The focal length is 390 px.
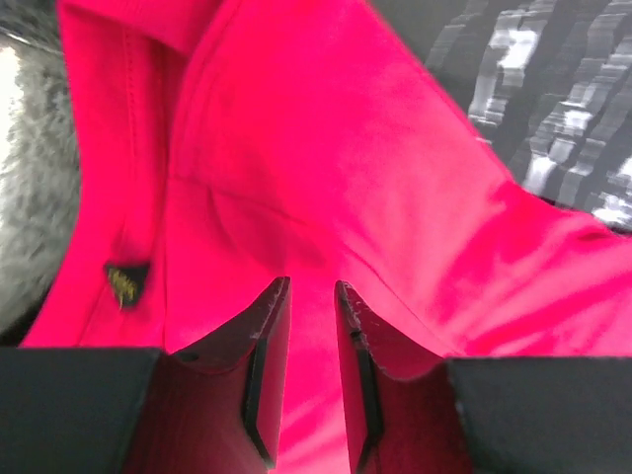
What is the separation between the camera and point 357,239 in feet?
0.532

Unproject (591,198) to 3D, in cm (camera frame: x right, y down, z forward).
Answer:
(16.8, -2.6, 23.4)

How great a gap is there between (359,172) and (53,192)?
105 millimetres

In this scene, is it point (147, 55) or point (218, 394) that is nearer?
point (218, 394)

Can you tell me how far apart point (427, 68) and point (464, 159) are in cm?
4.7

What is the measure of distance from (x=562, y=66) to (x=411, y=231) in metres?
0.104

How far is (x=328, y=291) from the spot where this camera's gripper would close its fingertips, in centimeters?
1.4

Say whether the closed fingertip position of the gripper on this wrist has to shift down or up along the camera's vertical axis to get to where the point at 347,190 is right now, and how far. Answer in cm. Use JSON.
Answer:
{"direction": "up", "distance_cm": 4.0}

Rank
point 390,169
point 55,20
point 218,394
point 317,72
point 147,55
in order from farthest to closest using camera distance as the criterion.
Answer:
point 390,169 > point 317,72 > point 147,55 > point 55,20 > point 218,394

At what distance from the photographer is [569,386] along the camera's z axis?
0.107ft

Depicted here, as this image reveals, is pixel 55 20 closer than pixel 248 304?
Yes

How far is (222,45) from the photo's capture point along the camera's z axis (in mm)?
125

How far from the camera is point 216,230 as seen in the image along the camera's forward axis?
5.77 inches

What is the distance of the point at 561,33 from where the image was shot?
6.43 inches

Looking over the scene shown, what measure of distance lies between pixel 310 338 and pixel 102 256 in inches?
3.42

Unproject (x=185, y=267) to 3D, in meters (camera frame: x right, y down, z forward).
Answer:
(-0.050, 0.010, 0.144)

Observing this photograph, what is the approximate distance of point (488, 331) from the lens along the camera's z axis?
0.233 m

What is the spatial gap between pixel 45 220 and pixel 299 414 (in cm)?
13.6

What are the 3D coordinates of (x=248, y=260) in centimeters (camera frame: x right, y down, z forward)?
(-2.7, 0.8, 15.2)

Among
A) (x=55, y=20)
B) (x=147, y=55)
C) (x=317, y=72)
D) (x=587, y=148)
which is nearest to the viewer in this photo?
(x=55, y=20)

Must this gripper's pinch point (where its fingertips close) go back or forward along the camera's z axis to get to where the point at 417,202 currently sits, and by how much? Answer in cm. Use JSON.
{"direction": "forward", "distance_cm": 2.5}

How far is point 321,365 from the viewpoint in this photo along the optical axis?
0.173 metres

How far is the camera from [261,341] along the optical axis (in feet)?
0.285

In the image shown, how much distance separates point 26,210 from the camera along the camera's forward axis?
0.352 ft

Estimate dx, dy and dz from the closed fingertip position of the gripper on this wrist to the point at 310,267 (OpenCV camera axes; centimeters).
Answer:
(-0.1, -0.9, 0.8)

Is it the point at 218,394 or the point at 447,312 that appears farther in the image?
the point at 447,312

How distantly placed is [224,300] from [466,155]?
5.03 inches
